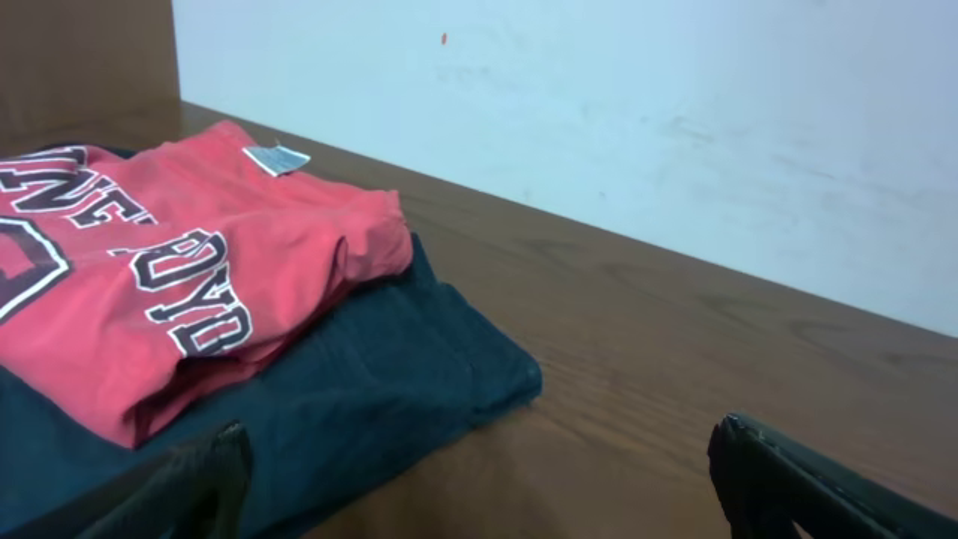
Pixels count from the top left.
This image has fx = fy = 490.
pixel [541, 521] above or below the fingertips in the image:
Below.
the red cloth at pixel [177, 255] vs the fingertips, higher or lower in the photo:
Higher.
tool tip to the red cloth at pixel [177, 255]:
7.7 inches.
